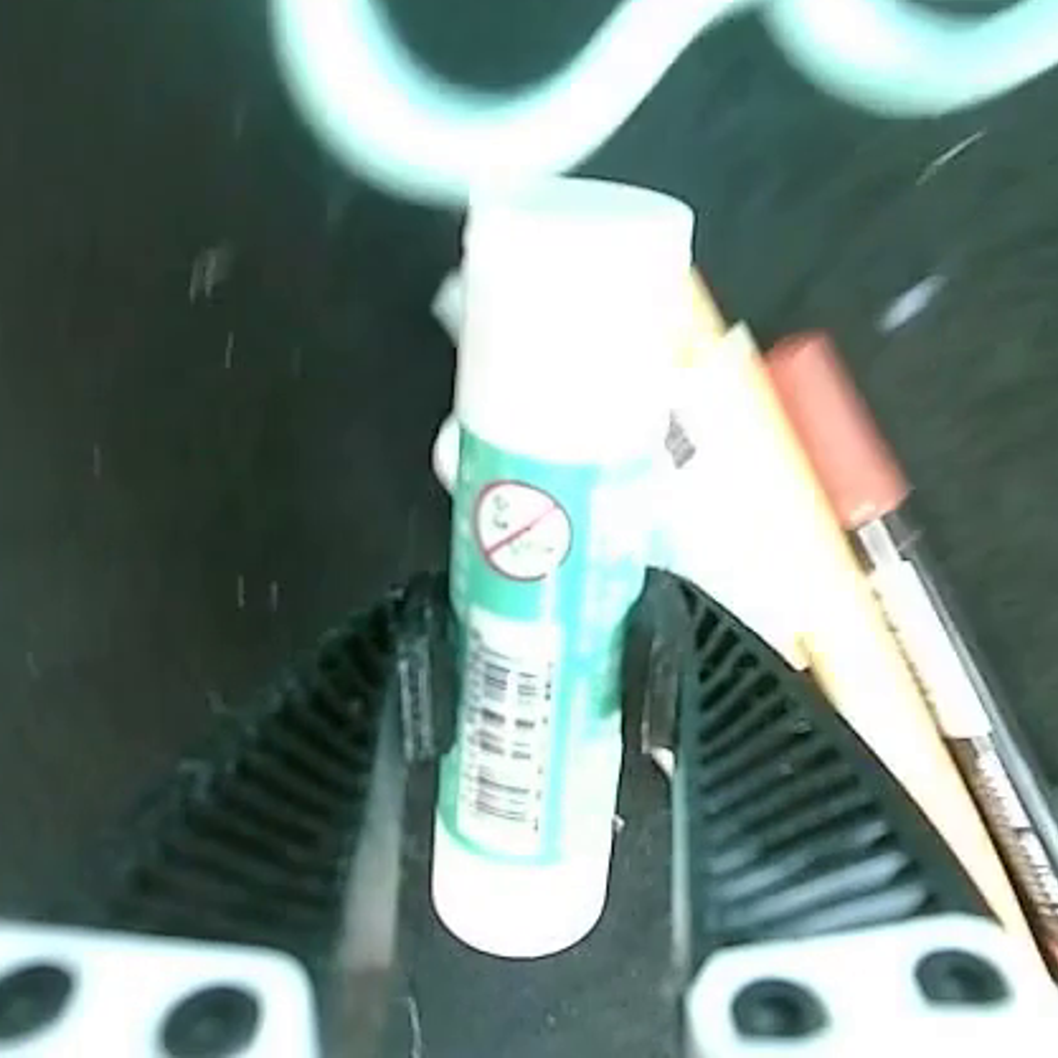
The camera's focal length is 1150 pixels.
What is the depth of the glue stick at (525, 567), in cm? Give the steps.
True size ≈ 2.1 cm
Opposite edges: (452, 563), (642, 574)
Apparent size = √((642 − 452)² + (574 − 563)²) = 190 px
Depth = focal length × true size ÷ apparent size = 1150 × 2.1 ÷ 190 = 12.7 cm
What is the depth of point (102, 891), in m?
0.084
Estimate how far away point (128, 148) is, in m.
0.161
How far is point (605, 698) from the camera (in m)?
0.131
